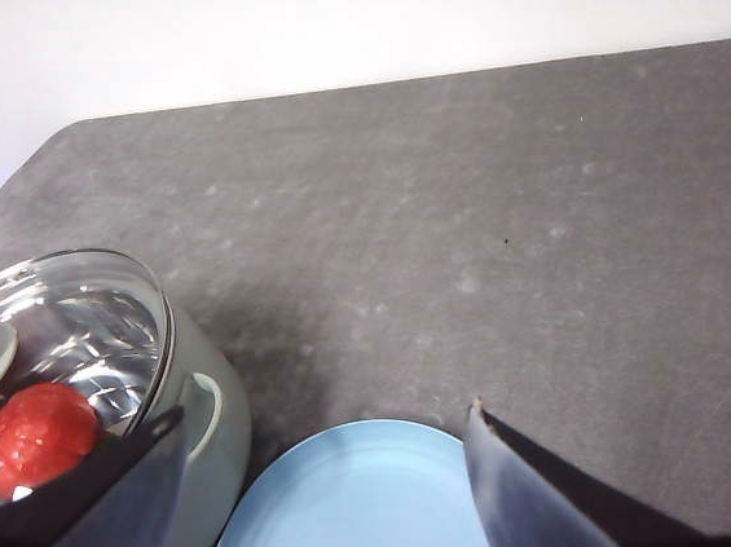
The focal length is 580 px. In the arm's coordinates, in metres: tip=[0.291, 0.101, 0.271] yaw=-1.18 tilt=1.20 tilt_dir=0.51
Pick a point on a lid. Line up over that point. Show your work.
Lid: pixel (86, 313)
Going straight down, the gripper lands: below the image
Error right in the image: about -0.236 m
Error up in the image: about 0.246 m
Image right, in the arm's axes = (cos(yaw), sin(yaw)) = (cos(-1.18), sin(-1.18)) = (0.381, -0.925)
Image up, in the arm's axes = (-sin(yaw), cos(yaw)) = (0.925, 0.381)
Move = error right * image right + error up * image up = -0.236 * (0.381, -0.925) + 0.246 * (0.925, 0.381) = (0.138, 0.312) m
Target = tip + move = (0.291, 0.101) + (0.138, 0.312) = (0.429, 0.413) m
Length of the move = sqrt(0.138^2 + 0.312^2) = 0.341 m
Already lined up (within 0.02 m)? 0.341 >= 0.02, so no
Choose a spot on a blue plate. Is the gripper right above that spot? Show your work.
Blue plate: pixel (366, 501)
Going straight down, the gripper lands: below the image
Error right in the image: about -0.042 m
Error up in the image: about 0.116 m
Image right, in the arm's axes = (cos(yaw), sin(yaw)) = (cos(-1.18), sin(-1.18)) = (0.381, -0.925)
Image up, in the arm's axes = (-sin(yaw), cos(yaw)) = (0.925, 0.381)
Move = error right * image right + error up * image up = -0.042 * (0.381, -0.925) + 0.116 * (0.925, 0.381) = (0.091, 0.083) m
Target = tip + move = (0.291, 0.101) + (0.091, 0.083) = (0.382, 0.184) m
Length of the move = sqrt(0.091^2 + 0.083^2) = 0.123 m
Lined up (within 0.02 m)? 0.123 >= 0.02, so no
